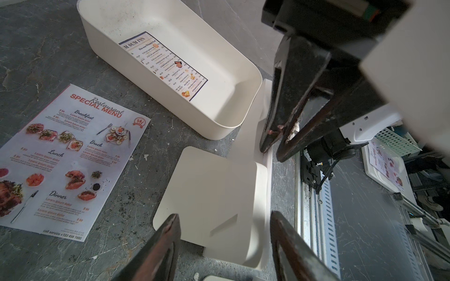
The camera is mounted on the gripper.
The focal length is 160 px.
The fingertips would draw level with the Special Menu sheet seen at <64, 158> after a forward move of 128 millimetres.
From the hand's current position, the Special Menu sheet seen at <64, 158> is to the left.
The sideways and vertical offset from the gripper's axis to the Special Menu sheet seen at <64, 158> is 234 millimetres left and 46 millimetres down.
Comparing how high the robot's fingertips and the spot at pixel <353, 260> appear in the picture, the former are higher.
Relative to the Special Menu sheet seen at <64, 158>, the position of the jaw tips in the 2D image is lower.
